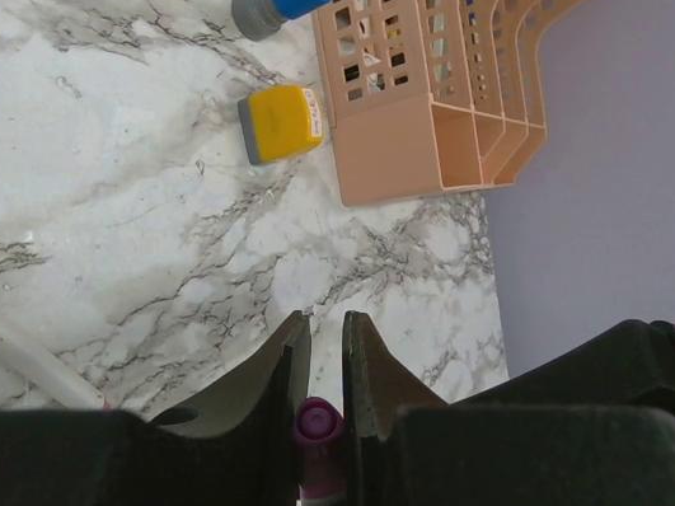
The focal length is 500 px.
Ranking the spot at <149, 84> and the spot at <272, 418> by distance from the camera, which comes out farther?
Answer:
The spot at <149, 84>.
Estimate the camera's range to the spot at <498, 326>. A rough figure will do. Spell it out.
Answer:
Sixty-seven centimetres.
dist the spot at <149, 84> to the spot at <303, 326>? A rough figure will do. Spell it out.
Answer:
Twenty centimetres.
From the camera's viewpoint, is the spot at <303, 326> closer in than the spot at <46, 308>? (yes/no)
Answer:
Yes.
